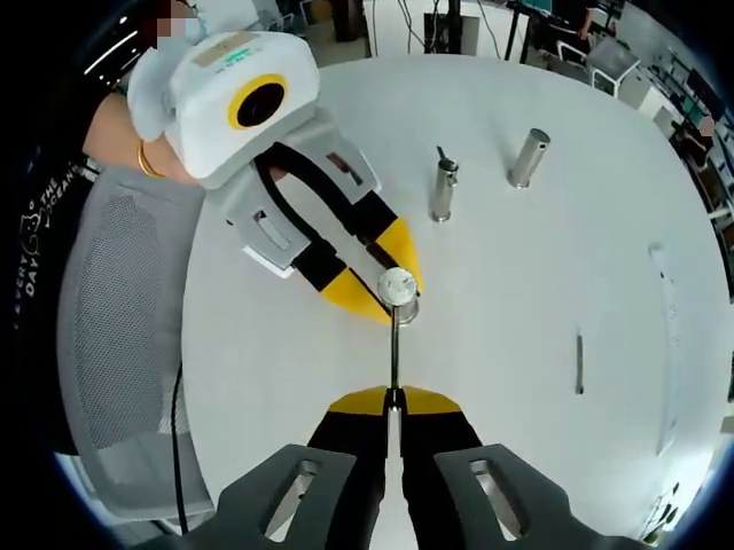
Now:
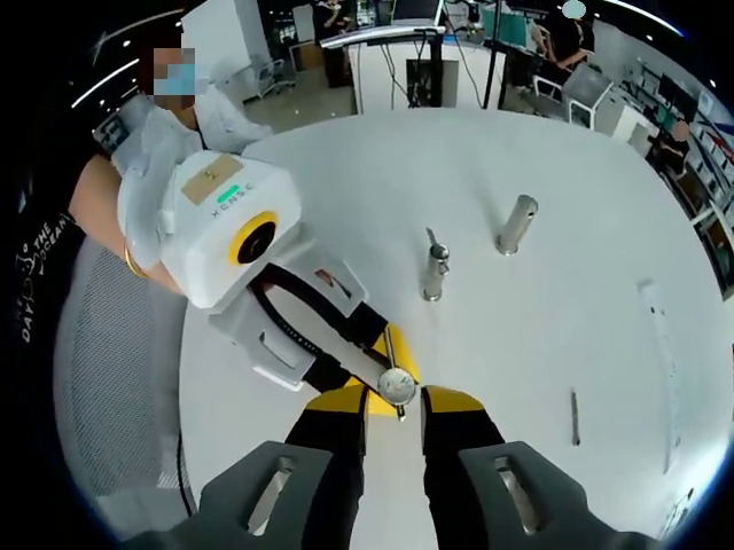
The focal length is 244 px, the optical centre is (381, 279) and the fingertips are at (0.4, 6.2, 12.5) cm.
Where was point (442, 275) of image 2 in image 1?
[450, 188]
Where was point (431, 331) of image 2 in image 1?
[438, 250]
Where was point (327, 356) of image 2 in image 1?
[323, 243]
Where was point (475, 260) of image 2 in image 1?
[485, 189]
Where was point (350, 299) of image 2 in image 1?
[359, 186]
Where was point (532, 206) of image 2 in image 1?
[544, 139]
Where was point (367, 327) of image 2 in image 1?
[373, 219]
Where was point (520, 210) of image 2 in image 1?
[532, 143]
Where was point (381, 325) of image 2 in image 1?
[388, 220]
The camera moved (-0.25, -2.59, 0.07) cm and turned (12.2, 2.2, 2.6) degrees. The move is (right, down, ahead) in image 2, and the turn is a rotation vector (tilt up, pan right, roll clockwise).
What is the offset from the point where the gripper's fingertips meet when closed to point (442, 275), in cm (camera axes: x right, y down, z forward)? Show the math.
In image 1: (450, 188)
Lens distortion: too large to triangulate
Depth by eye ~ 16.6 cm
Right of the camera = (x - centre x) * depth / focal length = (442 - 381) * 16.6 / 244 = 4.2 cm
Down from the camera = (y - centre y) * depth / focal length = (275 - 279) * 16.6 / 244 = -0.3 cm
From the fingertips = (right, down, depth) - fingertips = (4.2, -0.3, 16.6) - (0.4, 6.2, 12.5) = (3.8, -6.5, 4.1) cm
Would closing now pinch that exact spot? no
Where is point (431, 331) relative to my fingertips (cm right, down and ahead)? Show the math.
In image 1: (438, 250)
Lens distortion: too large to triangulate
Depth by eye ~ 19.1 cm
Right of the camera ~ 4.0 cm
Down from the camera ~ 4.2 cm
From the fingertips = (right, down, depth) - fingertips = (4.0, 4.2, 19.1) - (0.4, 6.2, 12.5) = (3.6, -2.0, 6.6) cm
Would closing now pinch that exact spot? no
